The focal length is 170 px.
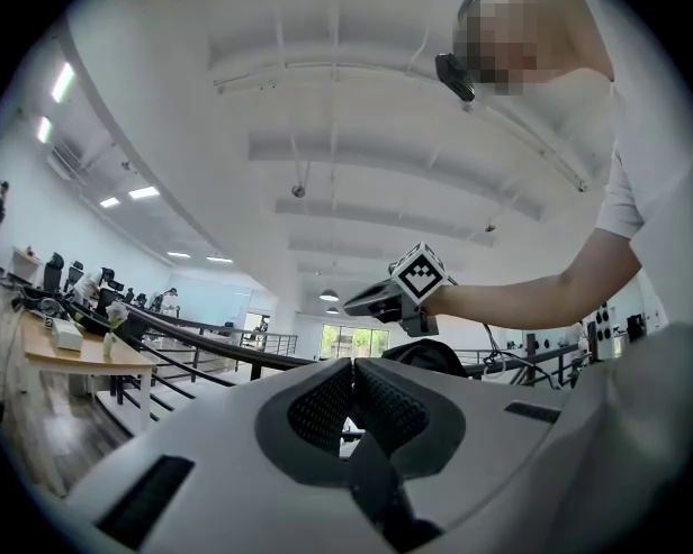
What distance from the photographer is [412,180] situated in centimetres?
261.2

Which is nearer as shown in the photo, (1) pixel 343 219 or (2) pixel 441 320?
(1) pixel 343 219

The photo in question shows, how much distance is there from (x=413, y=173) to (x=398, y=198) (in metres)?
0.83

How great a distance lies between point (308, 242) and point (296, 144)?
9.915 ft

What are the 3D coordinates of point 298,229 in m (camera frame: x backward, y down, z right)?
(-4.417, -1.273, -1.288)

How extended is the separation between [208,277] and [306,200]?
4.98 metres

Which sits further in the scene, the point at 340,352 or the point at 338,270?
the point at 340,352

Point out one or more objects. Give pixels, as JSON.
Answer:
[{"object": "clothing", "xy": [422, 355]}]

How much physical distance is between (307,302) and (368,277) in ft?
9.79

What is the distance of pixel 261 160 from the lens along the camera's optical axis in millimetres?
2236

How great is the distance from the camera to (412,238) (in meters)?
4.21

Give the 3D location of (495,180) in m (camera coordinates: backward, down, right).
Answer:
(-2.090, -1.653, 2.518)

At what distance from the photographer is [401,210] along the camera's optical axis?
3.31 m

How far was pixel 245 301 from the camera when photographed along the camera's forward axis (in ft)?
18.32

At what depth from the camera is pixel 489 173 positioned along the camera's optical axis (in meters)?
2.02

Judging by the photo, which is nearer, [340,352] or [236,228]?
[236,228]

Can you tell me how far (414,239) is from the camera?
4230 millimetres

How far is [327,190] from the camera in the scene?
310.1 centimetres
